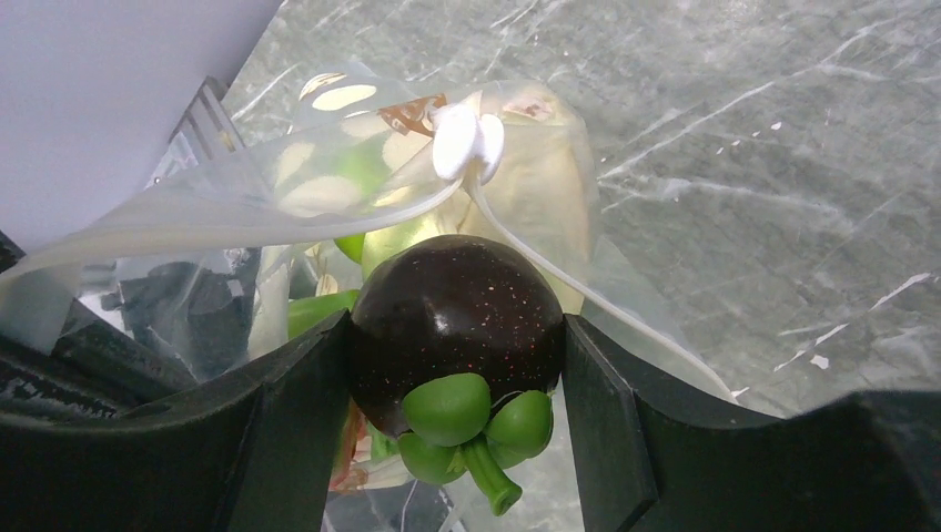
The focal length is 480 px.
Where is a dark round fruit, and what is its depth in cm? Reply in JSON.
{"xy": [455, 309], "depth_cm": 11.5}
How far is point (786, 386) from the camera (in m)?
0.256
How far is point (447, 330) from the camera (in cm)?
11.3
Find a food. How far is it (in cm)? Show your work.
Pixel: (455, 338)
Edges: (408, 466), (508, 248)
Size in pixels = √((508 - 408)² + (466 - 248)²) = 240 px
True size ≈ 6.2 cm
Distance from the camera = focal length × true size / size in pixels = 480 × 6.2 / 240 = 12.4 cm
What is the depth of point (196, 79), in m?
0.515
